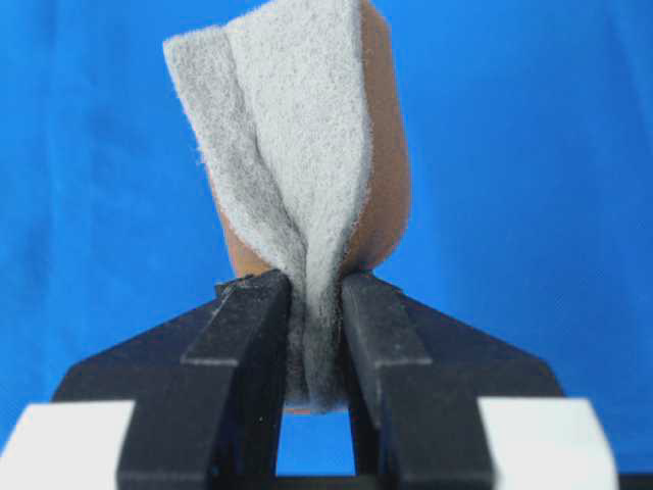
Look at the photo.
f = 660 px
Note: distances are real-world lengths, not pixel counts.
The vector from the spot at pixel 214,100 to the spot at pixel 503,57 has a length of two hundred twenty-nine millimetres.
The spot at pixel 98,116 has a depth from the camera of three hundred twenty-four millimetres.
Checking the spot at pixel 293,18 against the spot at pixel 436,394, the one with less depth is the spot at pixel 436,394.
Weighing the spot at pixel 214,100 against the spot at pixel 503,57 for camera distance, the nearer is the spot at pixel 214,100.
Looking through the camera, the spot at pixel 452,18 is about three hundred fifty millimetres away.
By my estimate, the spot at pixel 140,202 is three hundred seven millimetres from the camera.
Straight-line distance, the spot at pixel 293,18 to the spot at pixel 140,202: one hundred seventy-four millimetres.
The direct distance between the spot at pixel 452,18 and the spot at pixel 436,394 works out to three hundred twelve millimetres.
